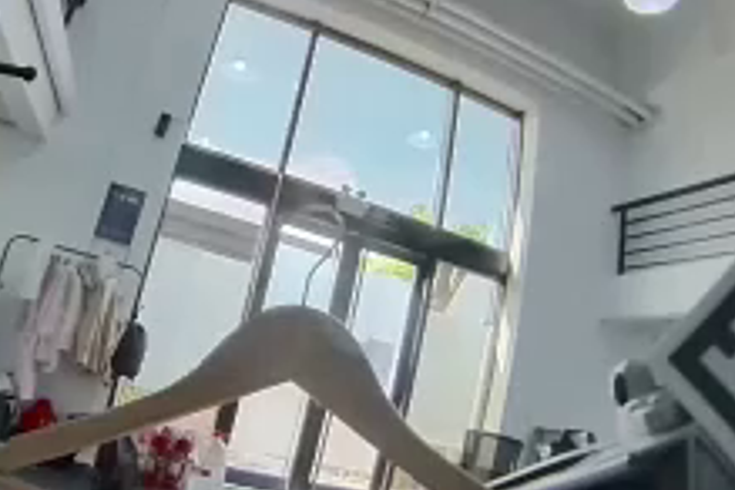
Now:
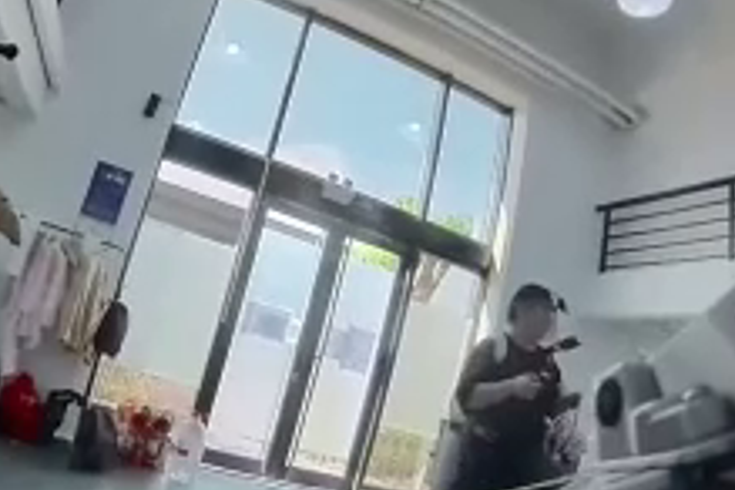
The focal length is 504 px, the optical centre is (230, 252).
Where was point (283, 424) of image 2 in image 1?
[305, 440]
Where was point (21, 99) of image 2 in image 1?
[31, 122]
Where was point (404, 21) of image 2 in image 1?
[411, 30]
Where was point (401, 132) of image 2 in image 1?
[411, 141]
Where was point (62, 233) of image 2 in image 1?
[76, 255]
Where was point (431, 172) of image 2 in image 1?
[444, 180]
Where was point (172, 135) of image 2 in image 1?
[184, 154]
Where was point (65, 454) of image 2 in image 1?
[86, 479]
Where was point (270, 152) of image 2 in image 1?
[282, 167]
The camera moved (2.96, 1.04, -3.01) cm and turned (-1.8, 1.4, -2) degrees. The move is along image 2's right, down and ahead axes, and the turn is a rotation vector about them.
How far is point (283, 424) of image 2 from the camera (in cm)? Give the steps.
Same point in image 1: (305, 440)
Lens distortion: small
Without the rotation = (305, 440) rotated by (1.8, -1.4, 2) degrees = (285, 424)
Disparity in x = 285 - 283 = 2 px, too small to triangulate
Estimated depth: about 431.9 cm
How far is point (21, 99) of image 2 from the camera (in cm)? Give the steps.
Same point in image 1: (31, 122)
Lens distortion: too large to triangulate
Estimated depth: about 355.0 cm
